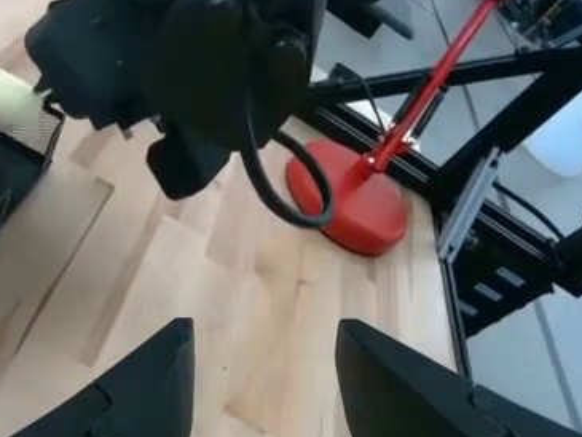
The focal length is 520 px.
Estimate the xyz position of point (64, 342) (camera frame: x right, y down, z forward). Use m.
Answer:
(-0.151, 0.082, 0.323)

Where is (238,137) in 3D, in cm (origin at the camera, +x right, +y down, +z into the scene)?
(-2.3, -3.4, 22.3)

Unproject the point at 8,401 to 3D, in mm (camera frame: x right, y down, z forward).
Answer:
(-164, 106, 276)

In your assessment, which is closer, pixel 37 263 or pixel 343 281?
pixel 37 263

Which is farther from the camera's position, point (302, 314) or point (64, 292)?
point (302, 314)

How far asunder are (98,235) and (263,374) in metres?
0.17

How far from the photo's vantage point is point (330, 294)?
1.731 ft

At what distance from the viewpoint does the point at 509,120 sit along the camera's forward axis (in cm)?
64.4

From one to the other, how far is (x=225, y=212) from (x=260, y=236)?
4.3 cm

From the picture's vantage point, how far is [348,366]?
9.9 centimetres

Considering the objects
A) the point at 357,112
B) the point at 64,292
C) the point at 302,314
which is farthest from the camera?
the point at 357,112

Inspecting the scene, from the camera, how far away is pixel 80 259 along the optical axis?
0.38 metres

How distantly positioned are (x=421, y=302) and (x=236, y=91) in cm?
44.8

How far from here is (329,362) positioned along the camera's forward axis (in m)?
0.47

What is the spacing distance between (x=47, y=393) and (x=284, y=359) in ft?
0.66

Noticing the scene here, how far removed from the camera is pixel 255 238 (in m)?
0.52

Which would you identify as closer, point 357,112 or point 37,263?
point 37,263

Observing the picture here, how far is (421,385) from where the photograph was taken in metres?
0.08

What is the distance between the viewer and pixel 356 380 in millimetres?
95

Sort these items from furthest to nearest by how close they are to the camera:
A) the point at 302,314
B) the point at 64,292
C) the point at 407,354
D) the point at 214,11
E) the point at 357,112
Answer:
the point at 357,112, the point at 302,314, the point at 64,292, the point at 214,11, the point at 407,354

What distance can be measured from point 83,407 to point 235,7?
0.585ft

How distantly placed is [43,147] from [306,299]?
27.4cm

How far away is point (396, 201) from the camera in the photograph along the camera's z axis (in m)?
0.64
